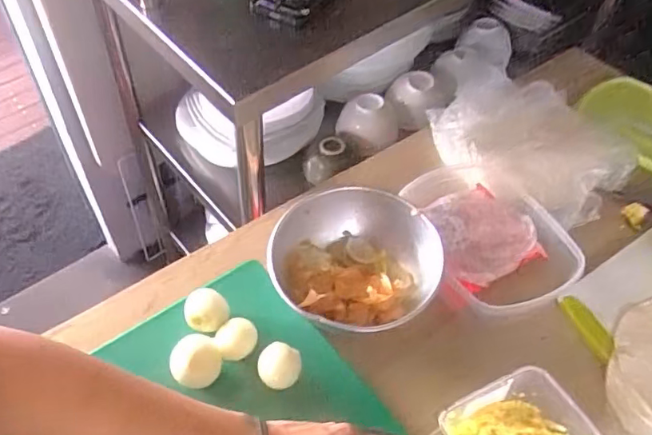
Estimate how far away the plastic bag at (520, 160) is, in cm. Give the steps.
Endpoints: (455, 94), (599, 205)
True size ≈ 24.0 cm
Size in the image = √((599 - 455)² + (205 - 94)²) = 182 px
Focal length ≈ 560 px
Distance from the camera = focal length · true size / size in the image = 560 · 24.0 / 182 = 73.8 cm
